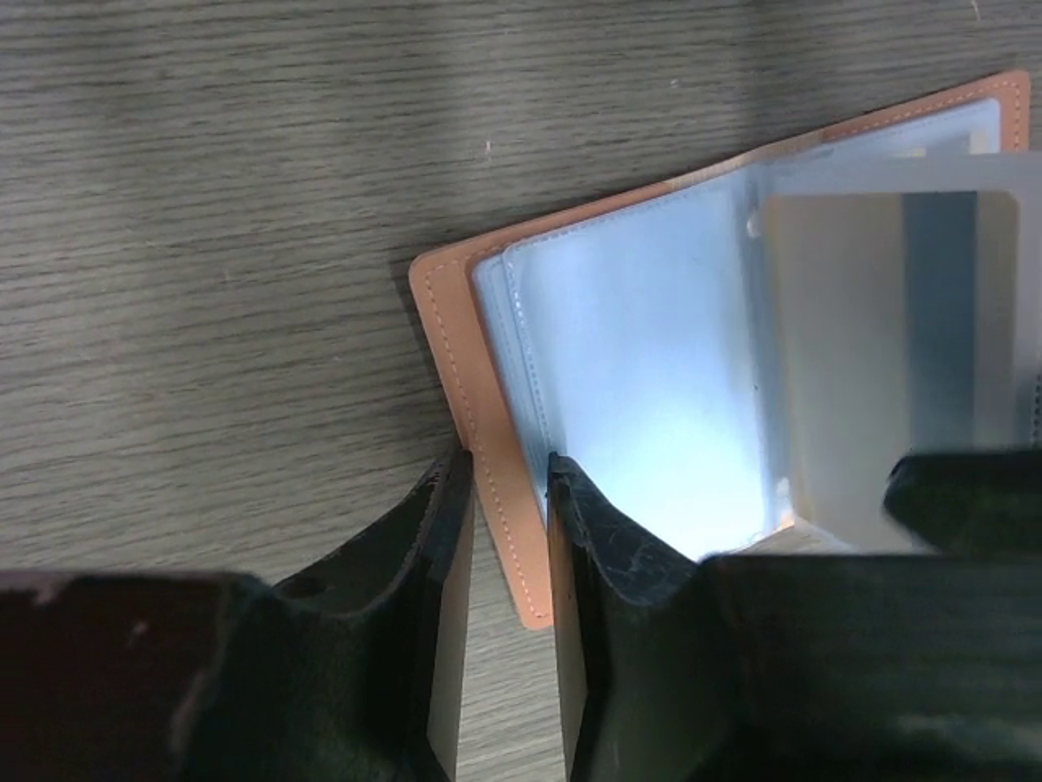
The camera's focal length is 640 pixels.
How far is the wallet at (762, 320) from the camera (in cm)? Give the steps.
True size ≈ 9.5 cm
Endpoints: (714, 165), (829, 535)
Size in pixels = √((829 - 714)² + (535 - 165)²) = 387 px
Distance from the camera = focal length · true size / size in pixels = 640 · 9.5 / 387 = 15.7 cm
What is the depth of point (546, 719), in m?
0.19
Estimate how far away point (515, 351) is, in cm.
14.1
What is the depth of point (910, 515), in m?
0.10
